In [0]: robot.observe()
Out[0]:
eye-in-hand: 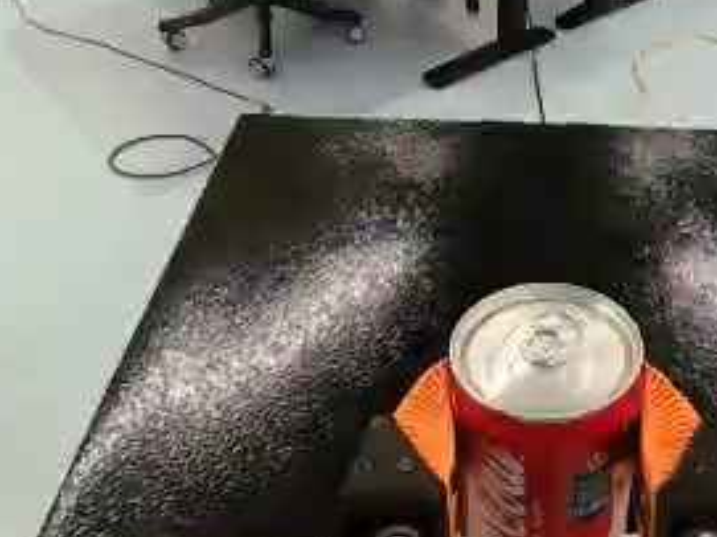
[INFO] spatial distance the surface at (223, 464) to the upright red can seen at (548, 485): 0.202 m.
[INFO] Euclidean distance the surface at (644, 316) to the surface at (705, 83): 2.065 m.
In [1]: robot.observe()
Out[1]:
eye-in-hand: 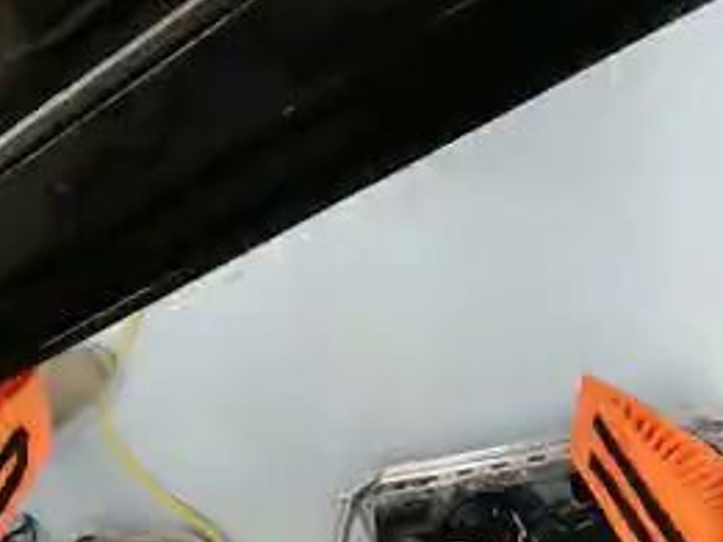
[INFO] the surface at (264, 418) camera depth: 1.072 m.
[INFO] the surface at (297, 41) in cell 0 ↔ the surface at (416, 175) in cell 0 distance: 2.047 m.
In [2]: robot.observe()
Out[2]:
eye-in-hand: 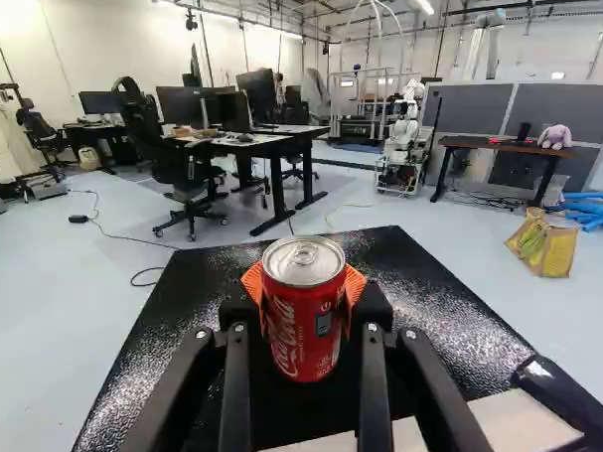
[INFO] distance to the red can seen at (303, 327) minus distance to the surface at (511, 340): -0.110 m.
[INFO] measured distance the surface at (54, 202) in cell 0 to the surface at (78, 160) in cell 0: 0.175 m.
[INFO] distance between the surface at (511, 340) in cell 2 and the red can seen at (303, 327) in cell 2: 0.276 m.
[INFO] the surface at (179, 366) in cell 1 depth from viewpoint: 1.066 m.
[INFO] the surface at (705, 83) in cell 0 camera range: 2.006 m.
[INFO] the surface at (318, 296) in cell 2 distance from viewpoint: 0.144 m.
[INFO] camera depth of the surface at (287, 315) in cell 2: 0.153 m.
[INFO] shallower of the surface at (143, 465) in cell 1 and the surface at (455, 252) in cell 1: The surface at (455, 252) in cell 1.
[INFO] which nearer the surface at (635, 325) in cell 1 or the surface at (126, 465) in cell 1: The surface at (635, 325) in cell 1.
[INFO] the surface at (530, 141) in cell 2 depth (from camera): 2.317 m.
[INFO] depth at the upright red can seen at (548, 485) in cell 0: 0.162 m.
